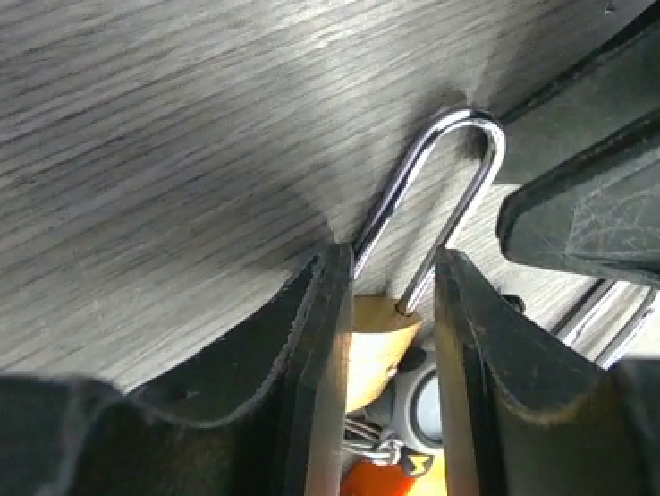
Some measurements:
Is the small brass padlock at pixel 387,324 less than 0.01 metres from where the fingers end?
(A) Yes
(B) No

(B)

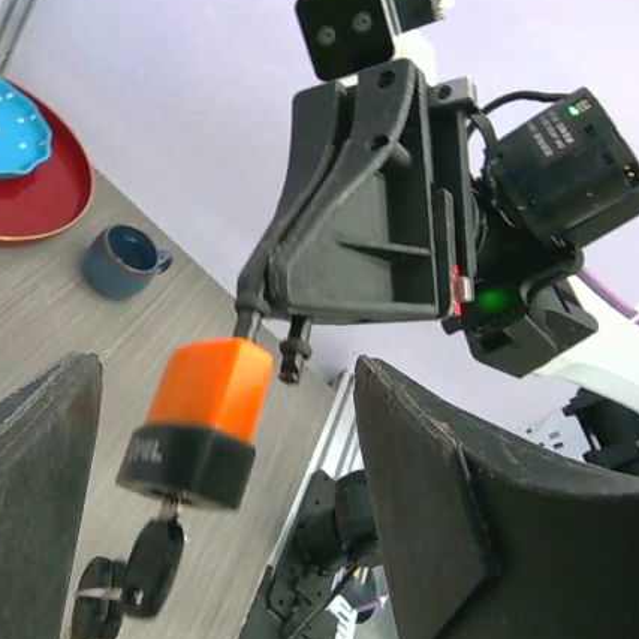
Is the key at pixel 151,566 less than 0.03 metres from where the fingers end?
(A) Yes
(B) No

(B)

